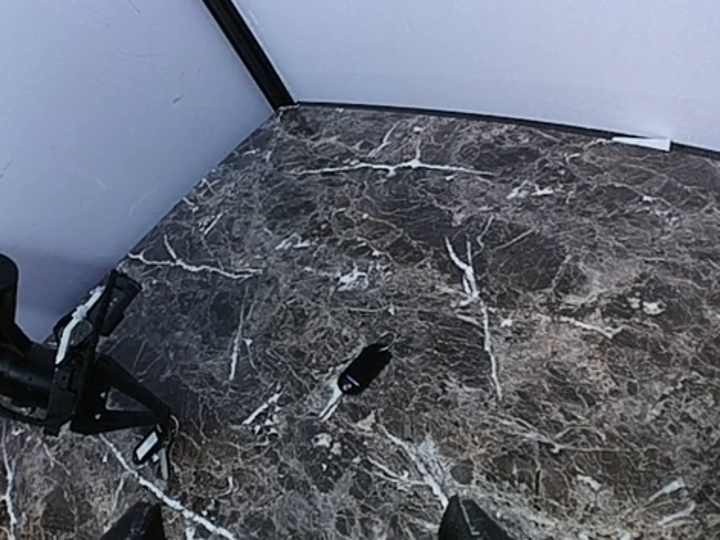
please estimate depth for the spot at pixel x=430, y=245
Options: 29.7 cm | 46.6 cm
46.6 cm
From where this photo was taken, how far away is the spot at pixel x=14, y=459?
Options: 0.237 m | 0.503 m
0.503 m
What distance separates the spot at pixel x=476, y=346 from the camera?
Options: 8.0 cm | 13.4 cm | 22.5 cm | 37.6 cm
37.6 cm
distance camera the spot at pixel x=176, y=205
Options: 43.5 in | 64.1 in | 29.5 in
29.5 in
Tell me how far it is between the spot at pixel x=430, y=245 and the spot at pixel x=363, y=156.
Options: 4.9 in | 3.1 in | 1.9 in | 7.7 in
7.7 in
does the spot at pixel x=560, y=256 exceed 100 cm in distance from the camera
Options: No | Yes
No
